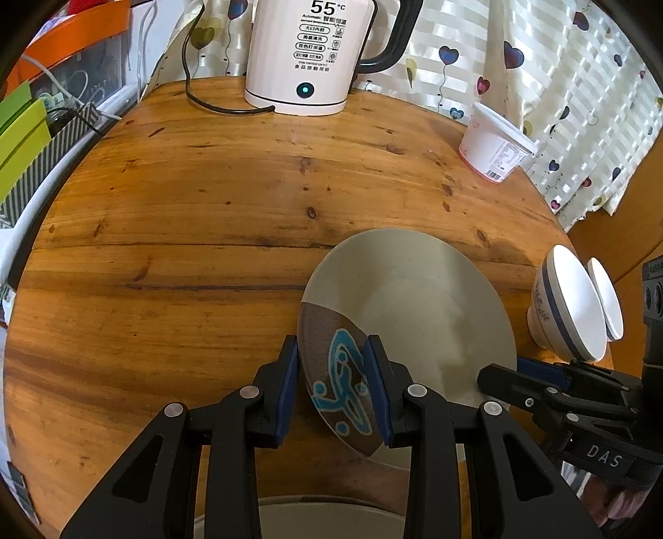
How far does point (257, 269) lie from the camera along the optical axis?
0.151m

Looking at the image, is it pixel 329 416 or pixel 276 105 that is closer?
pixel 329 416

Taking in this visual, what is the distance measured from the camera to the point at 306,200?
7.43 inches

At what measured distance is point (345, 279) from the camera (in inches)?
5.63

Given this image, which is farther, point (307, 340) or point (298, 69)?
point (298, 69)

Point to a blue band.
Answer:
[555, 308]

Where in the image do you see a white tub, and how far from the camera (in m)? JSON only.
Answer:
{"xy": [497, 146], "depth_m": 0.253}

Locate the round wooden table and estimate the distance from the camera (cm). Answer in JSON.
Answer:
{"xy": [186, 232], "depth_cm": 15.2}

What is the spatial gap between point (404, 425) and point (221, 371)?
95mm

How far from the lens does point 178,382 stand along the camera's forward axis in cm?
10.8

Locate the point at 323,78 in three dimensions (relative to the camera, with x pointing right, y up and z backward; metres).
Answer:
(-0.007, 0.230, -0.228)

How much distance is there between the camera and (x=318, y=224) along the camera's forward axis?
17.9 cm

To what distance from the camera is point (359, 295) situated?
0.145m

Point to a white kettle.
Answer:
(307, 54)

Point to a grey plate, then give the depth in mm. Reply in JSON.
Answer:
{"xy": [415, 307], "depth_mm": 155}

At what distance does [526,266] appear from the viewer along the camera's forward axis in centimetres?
22.5

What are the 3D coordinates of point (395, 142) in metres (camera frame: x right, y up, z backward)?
(0.083, 0.168, -0.279)

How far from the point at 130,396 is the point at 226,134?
0.242 m

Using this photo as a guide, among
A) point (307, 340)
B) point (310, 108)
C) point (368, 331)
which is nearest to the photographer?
point (307, 340)

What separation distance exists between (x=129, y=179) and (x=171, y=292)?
0.133 meters

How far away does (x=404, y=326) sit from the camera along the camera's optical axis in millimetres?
148

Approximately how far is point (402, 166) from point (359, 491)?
11.26 inches
